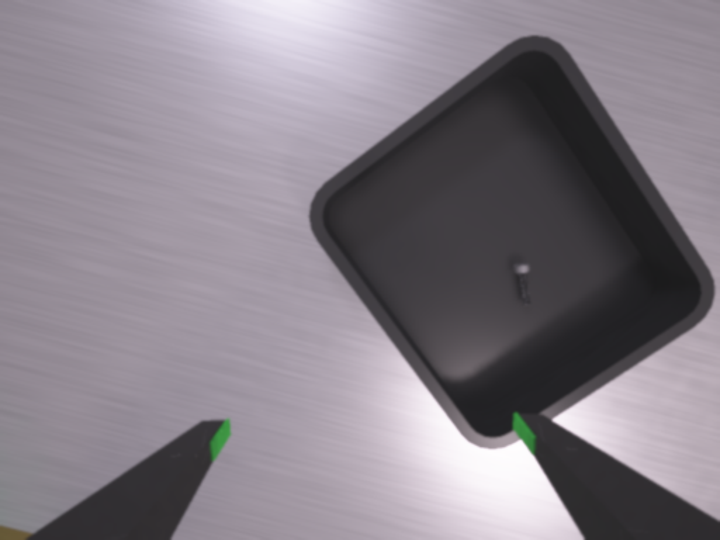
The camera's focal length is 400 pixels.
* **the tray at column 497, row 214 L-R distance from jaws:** 8 cm to the right.
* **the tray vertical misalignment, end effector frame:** 7 cm up.
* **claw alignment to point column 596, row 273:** 14 cm to the right / 3 cm up.
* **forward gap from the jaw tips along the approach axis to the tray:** 13 cm.
